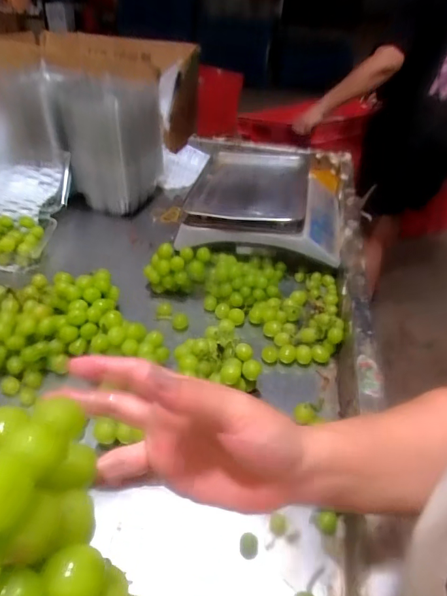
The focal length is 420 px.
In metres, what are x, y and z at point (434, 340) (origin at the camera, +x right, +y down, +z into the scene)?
(0.896, 0.181, 1.800)

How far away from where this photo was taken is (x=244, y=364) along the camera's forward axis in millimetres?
583

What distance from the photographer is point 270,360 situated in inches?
25.87

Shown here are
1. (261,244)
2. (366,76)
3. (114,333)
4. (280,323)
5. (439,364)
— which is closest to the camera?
(114,333)

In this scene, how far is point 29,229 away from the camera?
0.796 meters

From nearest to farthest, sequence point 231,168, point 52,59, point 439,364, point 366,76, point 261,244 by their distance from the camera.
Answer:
point 261,244, point 231,168, point 366,76, point 52,59, point 439,364

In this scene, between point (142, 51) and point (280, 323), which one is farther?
point (142, 51)

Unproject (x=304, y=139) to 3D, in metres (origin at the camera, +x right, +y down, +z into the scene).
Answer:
(0.270, -0.530, 1.420)

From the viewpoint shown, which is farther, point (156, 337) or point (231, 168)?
point (231, 168)

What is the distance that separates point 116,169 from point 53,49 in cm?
61.9

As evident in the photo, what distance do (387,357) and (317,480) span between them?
1.603m

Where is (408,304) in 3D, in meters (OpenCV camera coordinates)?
(0.843, 0.031, 1.940)

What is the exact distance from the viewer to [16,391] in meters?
0.607

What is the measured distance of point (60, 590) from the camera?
16.8 centimetres

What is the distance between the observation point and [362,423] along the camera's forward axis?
29.0cm

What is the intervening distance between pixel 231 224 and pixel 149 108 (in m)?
0.450

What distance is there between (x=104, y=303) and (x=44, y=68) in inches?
24.33

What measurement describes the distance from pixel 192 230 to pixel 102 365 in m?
0.573

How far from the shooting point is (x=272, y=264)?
868 mm

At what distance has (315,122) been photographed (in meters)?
1.349

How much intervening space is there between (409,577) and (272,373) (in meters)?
0.441

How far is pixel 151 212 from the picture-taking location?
39.73 inches

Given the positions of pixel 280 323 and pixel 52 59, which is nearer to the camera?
pixel 280 323
